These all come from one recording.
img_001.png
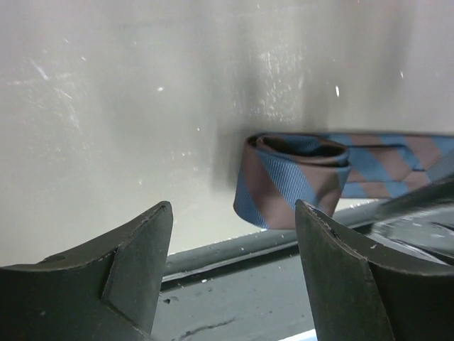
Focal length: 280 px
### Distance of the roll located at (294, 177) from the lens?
188 mm

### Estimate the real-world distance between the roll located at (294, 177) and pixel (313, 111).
73 mm

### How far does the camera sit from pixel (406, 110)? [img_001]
251 mm

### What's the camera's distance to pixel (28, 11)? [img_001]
163 mm

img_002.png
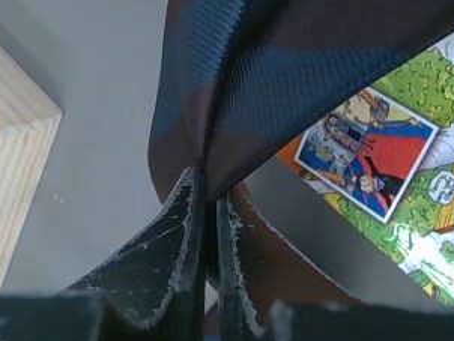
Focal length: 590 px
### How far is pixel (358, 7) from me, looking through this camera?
105 mm

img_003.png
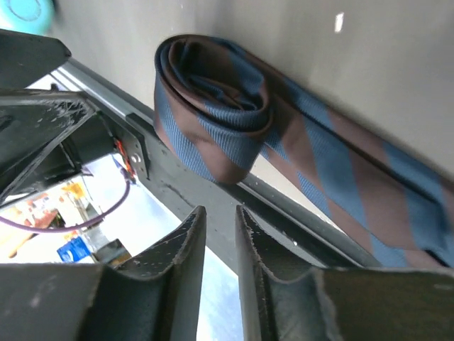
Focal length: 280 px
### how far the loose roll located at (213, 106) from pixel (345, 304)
121 mm

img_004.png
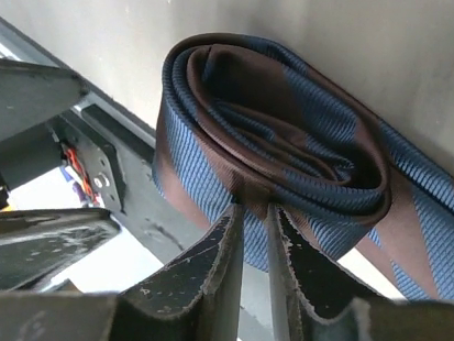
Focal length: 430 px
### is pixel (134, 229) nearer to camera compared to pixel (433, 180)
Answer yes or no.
no

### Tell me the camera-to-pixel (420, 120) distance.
128 mm

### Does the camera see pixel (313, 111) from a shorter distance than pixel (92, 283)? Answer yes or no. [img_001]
no

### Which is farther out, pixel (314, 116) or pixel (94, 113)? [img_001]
pixel (314, 116)

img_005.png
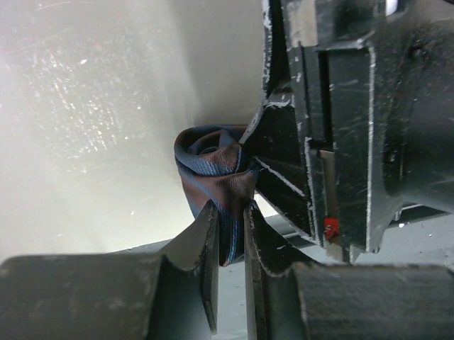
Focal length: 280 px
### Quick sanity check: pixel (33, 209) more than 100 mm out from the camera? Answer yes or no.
yes

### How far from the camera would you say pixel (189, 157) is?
135 mm

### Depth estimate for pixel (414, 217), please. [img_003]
130 mm

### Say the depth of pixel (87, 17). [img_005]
153 mm

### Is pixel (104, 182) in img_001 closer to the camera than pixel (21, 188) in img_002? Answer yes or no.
yes

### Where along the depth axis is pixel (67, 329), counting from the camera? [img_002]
34 mm

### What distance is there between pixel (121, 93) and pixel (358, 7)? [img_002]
196 mm

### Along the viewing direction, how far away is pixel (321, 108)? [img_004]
140 mm

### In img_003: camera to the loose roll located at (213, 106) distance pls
140 mm

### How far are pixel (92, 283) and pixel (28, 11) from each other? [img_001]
178 mm

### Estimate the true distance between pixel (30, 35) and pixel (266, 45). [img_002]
234 mm

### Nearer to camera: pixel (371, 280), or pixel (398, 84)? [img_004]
pixel (398, 84)

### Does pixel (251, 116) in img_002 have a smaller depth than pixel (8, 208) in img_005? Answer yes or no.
yes

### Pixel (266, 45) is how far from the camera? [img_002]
118 mm

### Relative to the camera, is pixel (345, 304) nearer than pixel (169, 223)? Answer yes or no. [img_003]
yes

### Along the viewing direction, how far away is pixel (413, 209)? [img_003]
129 mm

